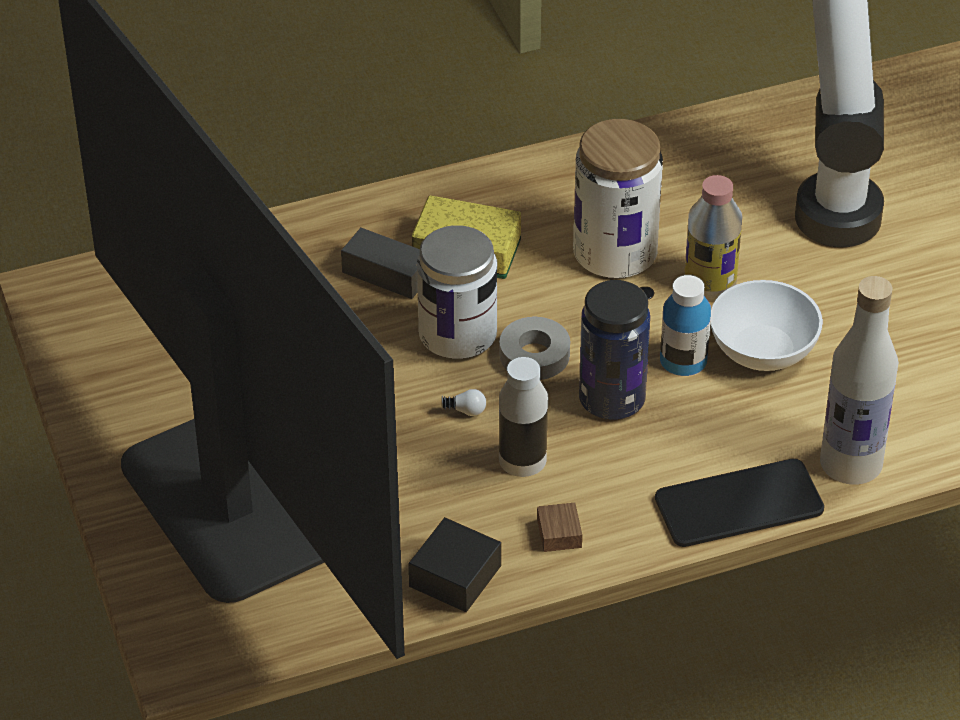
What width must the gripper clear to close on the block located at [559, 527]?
4 centimeters
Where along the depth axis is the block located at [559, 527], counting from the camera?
252 centimeters
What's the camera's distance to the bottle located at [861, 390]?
249 centimeters
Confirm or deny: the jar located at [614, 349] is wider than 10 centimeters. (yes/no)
No
